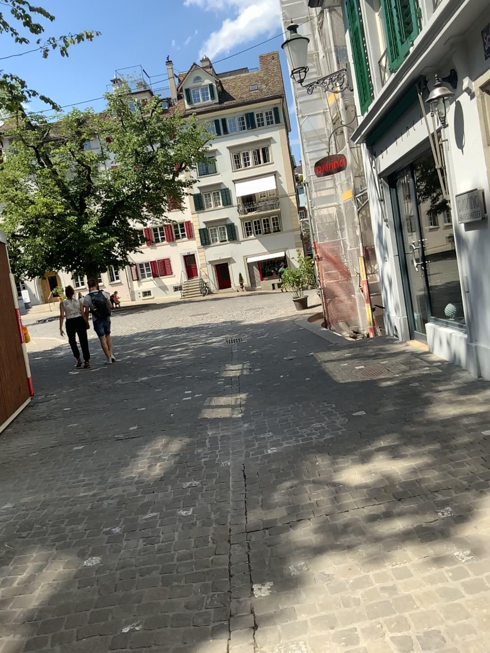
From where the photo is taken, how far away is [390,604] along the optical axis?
2172 mm

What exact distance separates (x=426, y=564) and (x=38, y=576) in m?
1.96

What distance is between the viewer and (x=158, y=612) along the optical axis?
2.42 metres

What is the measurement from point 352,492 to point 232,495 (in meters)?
0.80

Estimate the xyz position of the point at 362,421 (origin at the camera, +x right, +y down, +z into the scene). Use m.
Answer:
(0.97, 0.80, 4.55)

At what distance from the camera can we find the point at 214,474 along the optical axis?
3984 millimetres

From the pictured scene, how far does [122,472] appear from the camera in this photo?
4.26m

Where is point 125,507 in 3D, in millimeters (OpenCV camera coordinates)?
(-798, 1208, 3600)

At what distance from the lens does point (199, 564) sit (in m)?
2.77

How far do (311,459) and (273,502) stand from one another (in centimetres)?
67

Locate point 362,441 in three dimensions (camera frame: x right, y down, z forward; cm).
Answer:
(87, 87, 408)

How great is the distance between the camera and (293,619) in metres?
2.20

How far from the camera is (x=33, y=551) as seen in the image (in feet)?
10.4

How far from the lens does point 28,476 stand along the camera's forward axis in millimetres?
4406

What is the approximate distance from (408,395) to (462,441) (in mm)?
1351

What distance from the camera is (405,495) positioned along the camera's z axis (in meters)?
3.07
